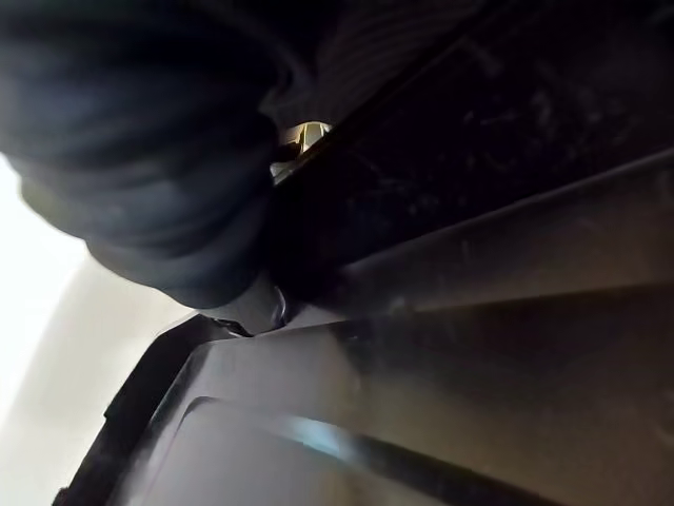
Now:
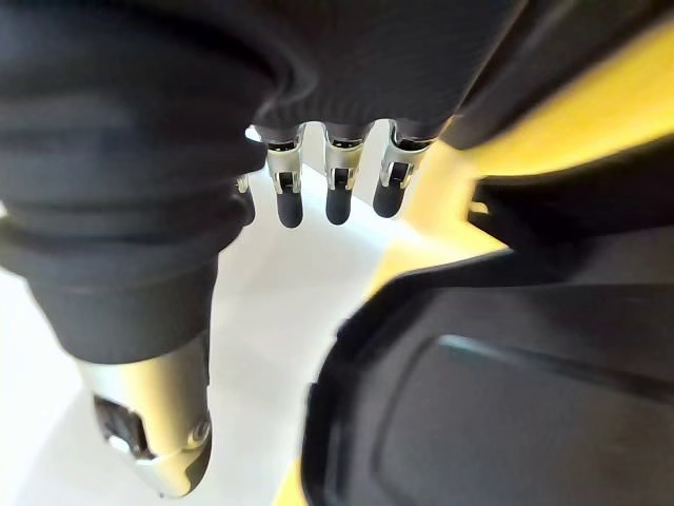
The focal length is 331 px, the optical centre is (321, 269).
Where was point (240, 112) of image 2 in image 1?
on the gripper
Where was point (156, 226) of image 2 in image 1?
on the gripper
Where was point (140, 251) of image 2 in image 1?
moved
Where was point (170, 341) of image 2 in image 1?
on the gripper
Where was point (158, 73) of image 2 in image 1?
on the gripper
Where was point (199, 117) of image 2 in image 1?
on the gripper
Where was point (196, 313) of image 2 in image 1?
on the gripper
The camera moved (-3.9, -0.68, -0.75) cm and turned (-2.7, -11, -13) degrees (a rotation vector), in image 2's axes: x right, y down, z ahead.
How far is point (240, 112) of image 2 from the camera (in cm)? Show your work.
Match in image 1: it moves with the camera, so can't triangulate
Depth ~ 6.4 cm
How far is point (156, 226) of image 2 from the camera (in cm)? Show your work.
Match in image 1: it moves with the camera, so can't triangulate
Depth ~ 6.6 cm
